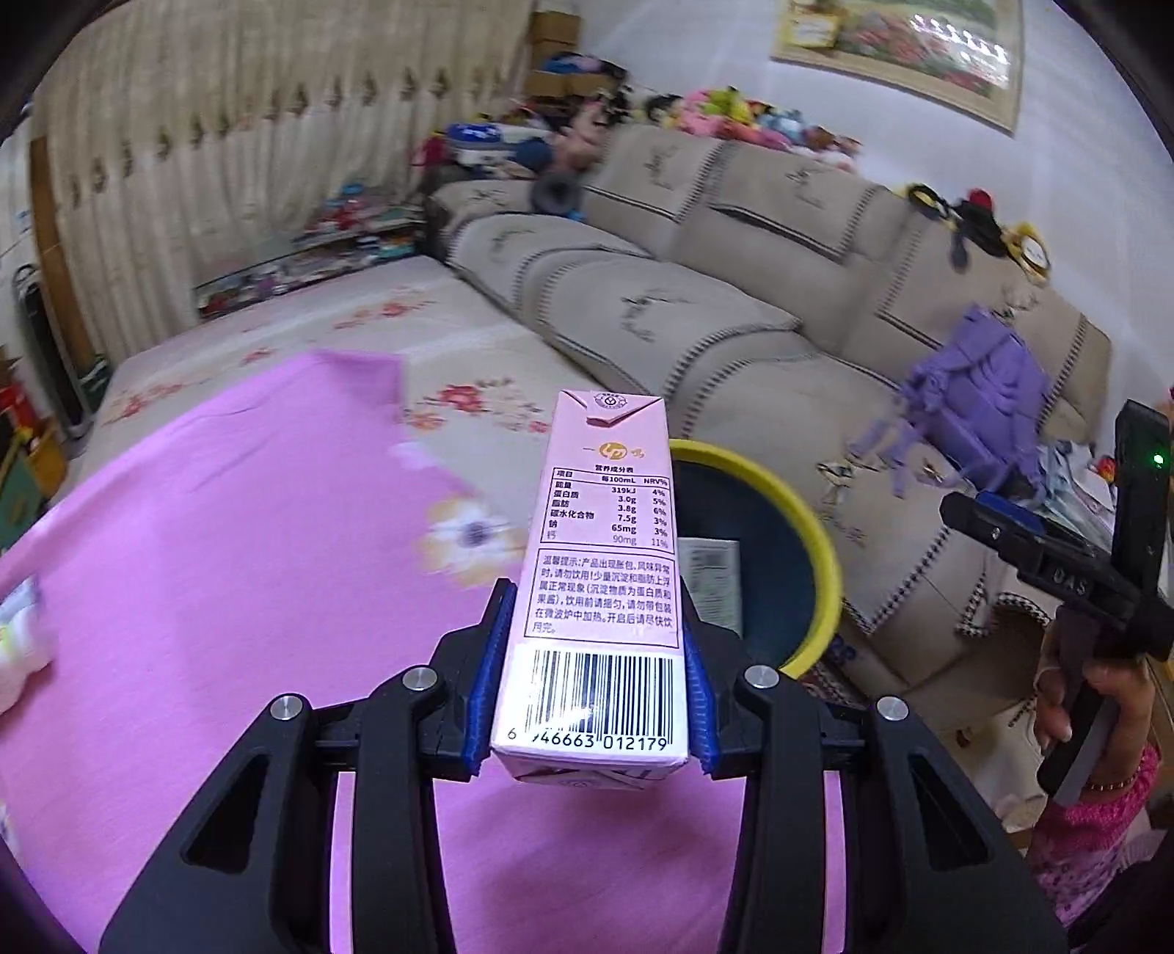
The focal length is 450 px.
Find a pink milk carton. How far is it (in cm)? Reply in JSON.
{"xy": [593, 710], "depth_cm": 7.7}
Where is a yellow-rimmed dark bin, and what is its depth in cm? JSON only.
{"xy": [727, 498], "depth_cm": 39.7}
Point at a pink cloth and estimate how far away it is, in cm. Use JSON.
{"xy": [238, 561], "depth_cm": 20.1}
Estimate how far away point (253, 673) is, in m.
0.16
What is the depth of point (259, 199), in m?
1.58
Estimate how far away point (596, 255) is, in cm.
133.0
